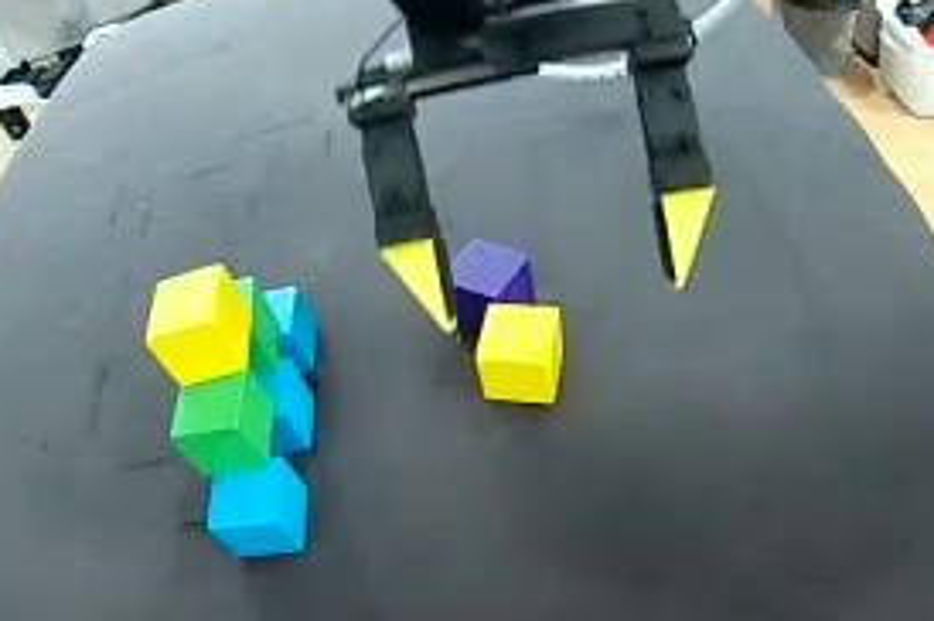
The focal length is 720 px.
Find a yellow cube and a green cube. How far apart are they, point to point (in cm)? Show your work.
Yellow cube: at (519, 336), depth ≈ 29.2 cm
Green cube: at (226, 417), depth ≈ 25.2 cm
Offset in the image plane ≈ 11.4 cm
Depth offset = 29.2 − 25.2 = 4.0 cm
Distance = √(offset in the image plane² + depth offset²) = √(11.4² + 4.0²) = 12.1 cm
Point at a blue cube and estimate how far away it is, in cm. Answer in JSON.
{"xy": [257, 506], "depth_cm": 26.6}
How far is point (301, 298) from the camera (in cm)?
33.3
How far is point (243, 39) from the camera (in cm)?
57.3
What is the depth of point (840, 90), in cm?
166.7
